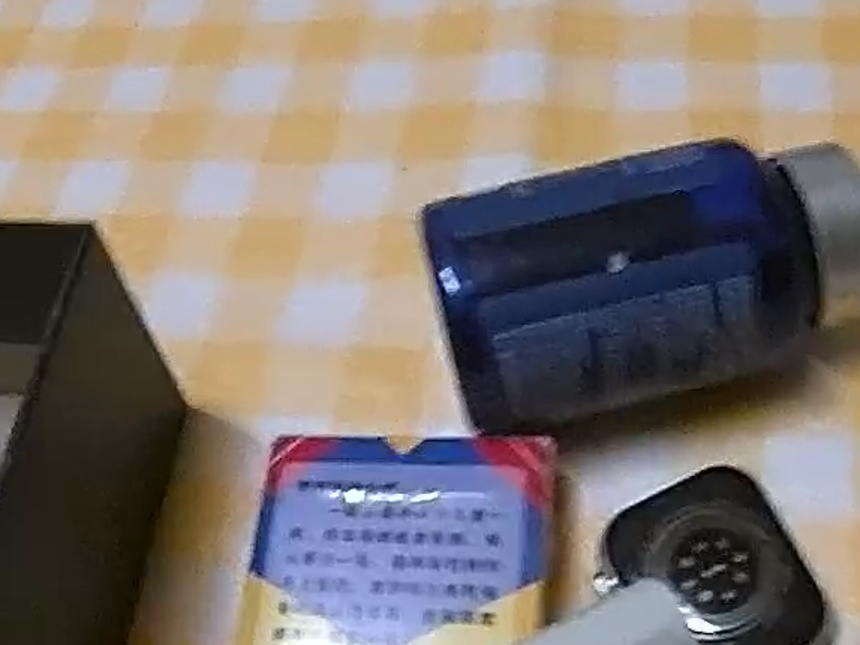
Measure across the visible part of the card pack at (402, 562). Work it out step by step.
Actual size: about 5.9 cm
Edge pixels: (250, 560), (547, 564)
Size in the image = sqrt((547 - 250)^2 + (564 - 560)^2) = 297 px
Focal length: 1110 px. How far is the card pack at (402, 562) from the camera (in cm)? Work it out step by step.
Depth = focal length * actual size / size in the image = 1110 * 5.9 / 297 = 22.1 cm
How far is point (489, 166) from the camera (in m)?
0.29
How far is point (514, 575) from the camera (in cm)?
21.2
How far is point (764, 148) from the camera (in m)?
0.27
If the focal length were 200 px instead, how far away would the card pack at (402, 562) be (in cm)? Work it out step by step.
Depth = focal length * actual size / size in the image = 200 * 5.9 / 297 = 4.0 cm
